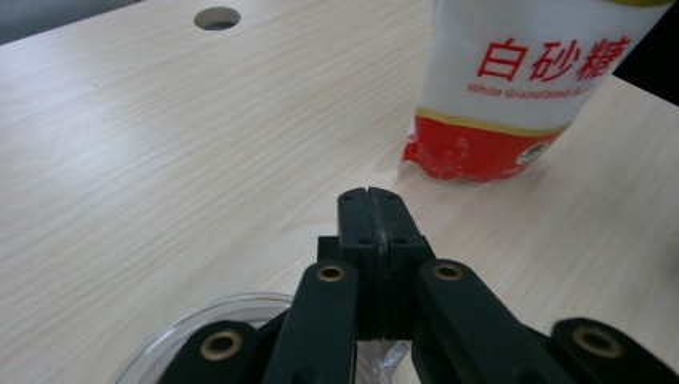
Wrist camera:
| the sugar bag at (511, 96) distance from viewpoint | 0.181 m. |
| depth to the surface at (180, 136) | 0.276 m. |
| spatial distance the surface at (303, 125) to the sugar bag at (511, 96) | 0.161 m. |
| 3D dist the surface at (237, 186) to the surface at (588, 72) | 0.220 m. |
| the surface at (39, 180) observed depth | 0.248 m. |
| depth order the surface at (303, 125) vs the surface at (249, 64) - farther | The surface at (249, 64). |
